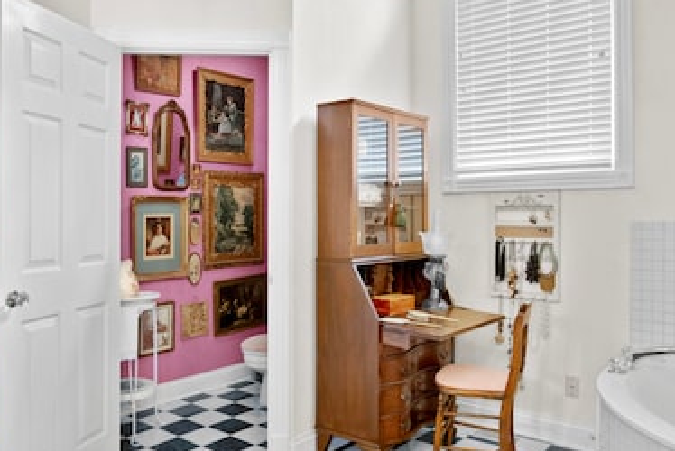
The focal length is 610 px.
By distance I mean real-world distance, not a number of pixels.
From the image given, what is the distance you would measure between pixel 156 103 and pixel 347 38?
1416 millimetres

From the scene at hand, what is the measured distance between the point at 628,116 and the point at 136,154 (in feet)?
9.66

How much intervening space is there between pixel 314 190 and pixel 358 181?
0.26 m

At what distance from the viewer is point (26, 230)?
7.92 feet

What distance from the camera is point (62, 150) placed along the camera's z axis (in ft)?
8.64

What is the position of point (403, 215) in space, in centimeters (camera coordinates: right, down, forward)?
(38, -6, 359)

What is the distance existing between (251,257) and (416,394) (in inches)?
78.3

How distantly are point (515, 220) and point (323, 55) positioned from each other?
4.86 feet

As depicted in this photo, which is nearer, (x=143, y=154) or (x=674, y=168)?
(x=674, y=168)

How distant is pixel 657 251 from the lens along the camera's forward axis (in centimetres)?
322

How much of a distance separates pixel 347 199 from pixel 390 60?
1.22 metres

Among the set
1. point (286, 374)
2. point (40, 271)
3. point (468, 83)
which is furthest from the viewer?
point (468, 83)

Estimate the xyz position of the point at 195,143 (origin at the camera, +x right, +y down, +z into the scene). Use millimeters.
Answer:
(-1023, -590, 4312)

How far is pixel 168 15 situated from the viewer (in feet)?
10.1

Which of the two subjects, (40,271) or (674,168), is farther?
(674,168)

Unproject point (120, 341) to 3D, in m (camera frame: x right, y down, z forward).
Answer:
(-1.17, 0.63, 3.21)

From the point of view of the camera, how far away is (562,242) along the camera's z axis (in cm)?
350

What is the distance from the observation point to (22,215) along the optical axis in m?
2.39

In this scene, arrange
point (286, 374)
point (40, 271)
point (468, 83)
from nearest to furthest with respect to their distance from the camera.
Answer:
point (40, 271) → point (286, 374) → point (468, 83)

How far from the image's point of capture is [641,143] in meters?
3.27

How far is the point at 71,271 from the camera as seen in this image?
270cm

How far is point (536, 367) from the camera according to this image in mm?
3608
